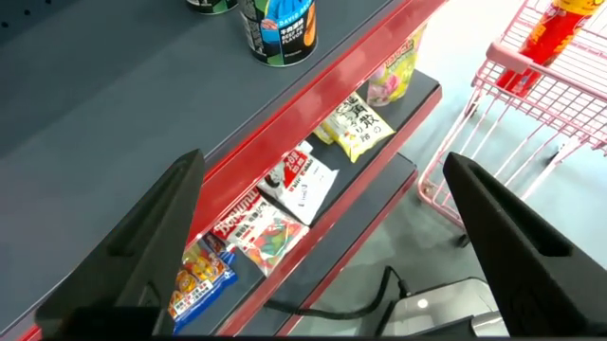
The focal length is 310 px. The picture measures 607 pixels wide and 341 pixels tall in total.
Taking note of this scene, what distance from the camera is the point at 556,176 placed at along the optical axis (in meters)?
1.226

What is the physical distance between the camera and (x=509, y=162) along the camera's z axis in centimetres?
121.4

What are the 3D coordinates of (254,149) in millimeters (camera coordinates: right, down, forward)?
(-43, -23, 269)

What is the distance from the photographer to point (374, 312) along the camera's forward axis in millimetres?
1037

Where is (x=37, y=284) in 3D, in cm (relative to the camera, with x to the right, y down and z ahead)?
(-19.0, 7.7, 22.0)

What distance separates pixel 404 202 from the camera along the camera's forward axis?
3.879ft

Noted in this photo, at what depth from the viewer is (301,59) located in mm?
283

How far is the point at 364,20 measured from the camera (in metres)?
0.309

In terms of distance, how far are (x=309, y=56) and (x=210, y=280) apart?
0.463 m

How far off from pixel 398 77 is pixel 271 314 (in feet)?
2.487

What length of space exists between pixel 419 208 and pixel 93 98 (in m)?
1.105

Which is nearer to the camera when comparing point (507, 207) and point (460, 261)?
point (507, 207)

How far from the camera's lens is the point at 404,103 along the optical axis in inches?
30.63

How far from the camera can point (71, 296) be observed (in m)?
0.066

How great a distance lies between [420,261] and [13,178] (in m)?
1.113

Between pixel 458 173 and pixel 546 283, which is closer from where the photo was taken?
pixel 546 283

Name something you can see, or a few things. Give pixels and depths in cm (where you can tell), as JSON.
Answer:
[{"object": "cart", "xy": [517, 104]}, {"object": "red can", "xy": [560, 23], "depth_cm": 53.4}]

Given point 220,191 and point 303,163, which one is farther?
point 303,163
